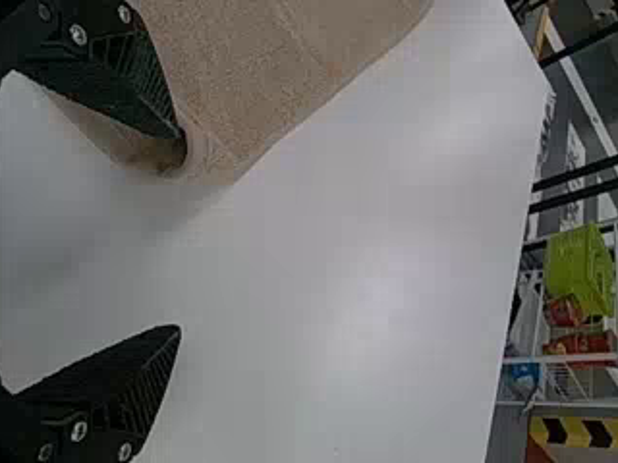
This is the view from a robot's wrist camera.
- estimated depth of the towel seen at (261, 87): 33.1 cm
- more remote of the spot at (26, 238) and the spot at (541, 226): the spot at (541, 226)
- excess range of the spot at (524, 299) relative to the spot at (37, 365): 180.0 cm
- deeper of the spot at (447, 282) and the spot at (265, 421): the spot at (447, 282)
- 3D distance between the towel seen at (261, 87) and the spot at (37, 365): 23.4 cm
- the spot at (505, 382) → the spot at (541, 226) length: 161.2 cm
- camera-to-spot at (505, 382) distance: 161.9 cm
